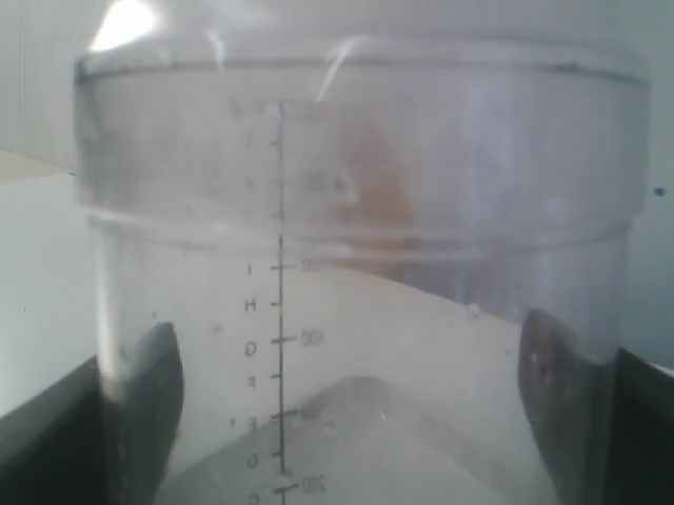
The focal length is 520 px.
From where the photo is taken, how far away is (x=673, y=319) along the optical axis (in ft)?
1.124

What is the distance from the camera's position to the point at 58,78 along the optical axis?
765mm

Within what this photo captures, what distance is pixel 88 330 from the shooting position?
35.8 cm

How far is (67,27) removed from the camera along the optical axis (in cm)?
71.9

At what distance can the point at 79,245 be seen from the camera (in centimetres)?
52.1

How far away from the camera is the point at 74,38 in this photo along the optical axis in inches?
28.10

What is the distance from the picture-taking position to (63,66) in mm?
747
